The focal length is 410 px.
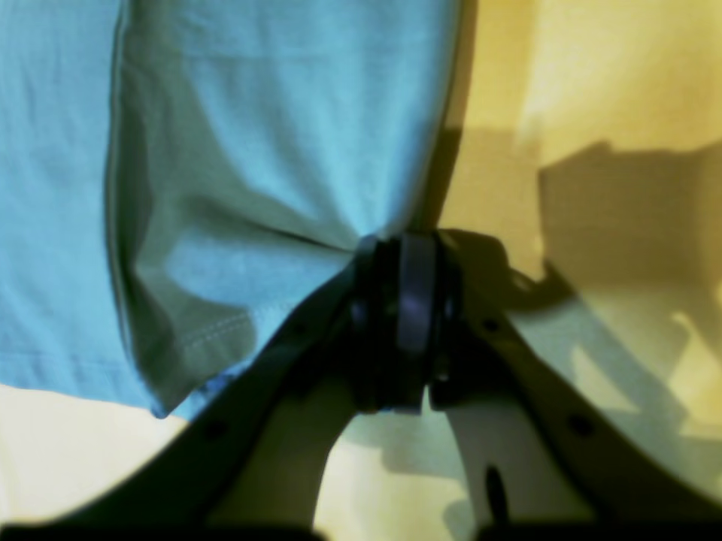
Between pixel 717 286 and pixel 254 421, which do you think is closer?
pixel 254 421

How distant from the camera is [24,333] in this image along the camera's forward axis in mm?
211

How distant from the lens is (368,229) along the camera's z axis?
113 mm

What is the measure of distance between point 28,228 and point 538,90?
0.211m

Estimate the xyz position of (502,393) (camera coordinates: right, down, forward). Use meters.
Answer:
(0.025, 0.022, 0.070)

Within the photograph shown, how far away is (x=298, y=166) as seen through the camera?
0.385 feet

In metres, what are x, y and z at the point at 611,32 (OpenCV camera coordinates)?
(0.058, -0.055, 0.089)

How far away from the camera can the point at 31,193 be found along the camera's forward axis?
0.183 metres

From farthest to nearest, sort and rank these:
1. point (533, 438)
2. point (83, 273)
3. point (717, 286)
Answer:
point (83, 273) → point (717, 286) → point (533, 438)

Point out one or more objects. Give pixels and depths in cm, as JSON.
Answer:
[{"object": "T-shirt", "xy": [247, 151], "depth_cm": 12.2}]

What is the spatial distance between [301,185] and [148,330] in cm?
8.0

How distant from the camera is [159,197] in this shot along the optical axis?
0.137 meters

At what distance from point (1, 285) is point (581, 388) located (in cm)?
25.5

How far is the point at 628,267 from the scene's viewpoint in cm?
10.1

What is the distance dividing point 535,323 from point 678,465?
6.0 cm

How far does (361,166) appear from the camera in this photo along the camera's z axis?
0.110m

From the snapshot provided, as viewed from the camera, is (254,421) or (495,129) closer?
(254,421)

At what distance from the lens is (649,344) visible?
0.105 metres
